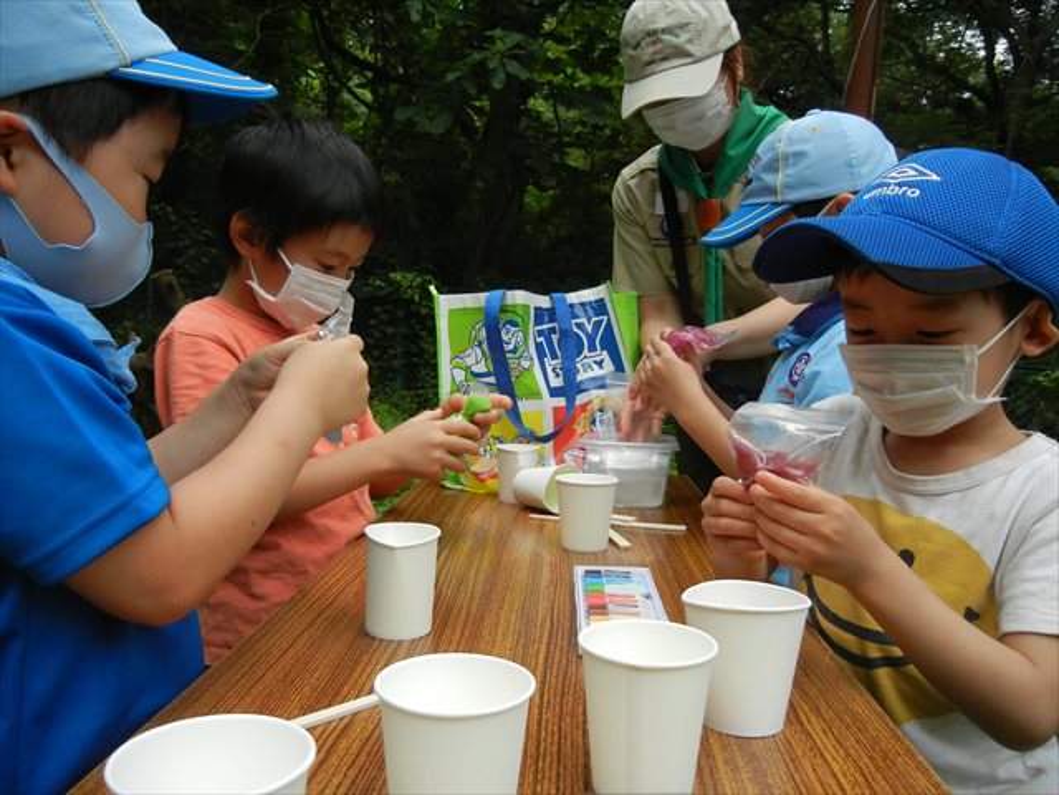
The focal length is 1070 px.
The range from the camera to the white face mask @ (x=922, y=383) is 84.8 cm.
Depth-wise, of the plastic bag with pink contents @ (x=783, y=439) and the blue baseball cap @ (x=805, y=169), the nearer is the plastic bag with pink contents.
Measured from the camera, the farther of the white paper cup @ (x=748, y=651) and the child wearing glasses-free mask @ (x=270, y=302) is the child wearing glasses-free mask.
